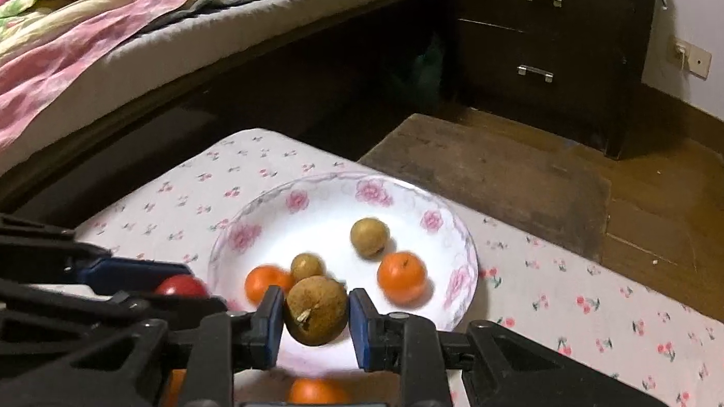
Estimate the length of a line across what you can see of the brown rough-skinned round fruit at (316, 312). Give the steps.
Actual span ≈ 2.7 cm
Endpoints: (316, 275), (316, 346)
Apparent span = 346 − 275 = 71 px
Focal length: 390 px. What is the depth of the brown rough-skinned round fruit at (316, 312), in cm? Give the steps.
Depth = focal length × actual span / apparent span = 390 × 2.7 / 71 = 14.8 cm
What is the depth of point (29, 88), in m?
0.293
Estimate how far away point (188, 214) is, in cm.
35.7
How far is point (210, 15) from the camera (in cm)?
43.1
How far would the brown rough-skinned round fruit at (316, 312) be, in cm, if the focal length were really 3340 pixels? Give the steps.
Depth = focal length × actual span / apparent span = 3340 × 2.7 / 71 = 127.0 cm
